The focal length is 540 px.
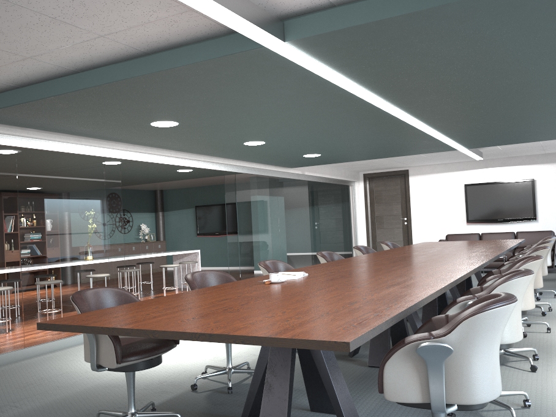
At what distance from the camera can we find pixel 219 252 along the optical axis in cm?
1422

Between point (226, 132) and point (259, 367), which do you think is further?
point (226, 132)

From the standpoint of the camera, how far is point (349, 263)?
4604mm

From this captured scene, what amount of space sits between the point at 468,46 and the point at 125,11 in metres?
1.91

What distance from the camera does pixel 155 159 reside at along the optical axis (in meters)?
6.42

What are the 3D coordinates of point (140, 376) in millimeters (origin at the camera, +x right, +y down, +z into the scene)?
(-1015, 1239, 3983)

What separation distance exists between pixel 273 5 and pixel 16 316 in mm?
3553

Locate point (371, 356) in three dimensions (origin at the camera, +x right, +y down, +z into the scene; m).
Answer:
(0.68, 1.07, 3.91)

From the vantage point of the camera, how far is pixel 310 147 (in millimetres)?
6949

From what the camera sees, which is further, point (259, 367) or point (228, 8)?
point (259, 367)

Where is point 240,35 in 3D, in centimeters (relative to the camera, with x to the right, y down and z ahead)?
(-21, -97, 304)

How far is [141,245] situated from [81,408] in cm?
1086

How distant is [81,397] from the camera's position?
3.52 meters

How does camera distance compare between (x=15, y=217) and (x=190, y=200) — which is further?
(x=190, y=200)

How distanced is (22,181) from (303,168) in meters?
5.67

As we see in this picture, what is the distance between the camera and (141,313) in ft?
7.71

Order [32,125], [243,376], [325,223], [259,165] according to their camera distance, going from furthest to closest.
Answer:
[325,223], [259,165], [32,125], [243,376]

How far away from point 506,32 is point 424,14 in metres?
0.62

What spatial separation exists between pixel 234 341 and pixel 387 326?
544mm

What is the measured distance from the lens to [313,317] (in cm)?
203

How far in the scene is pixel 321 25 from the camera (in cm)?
281

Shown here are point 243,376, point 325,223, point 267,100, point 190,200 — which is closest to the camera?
point 243,376

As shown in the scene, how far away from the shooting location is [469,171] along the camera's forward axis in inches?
443
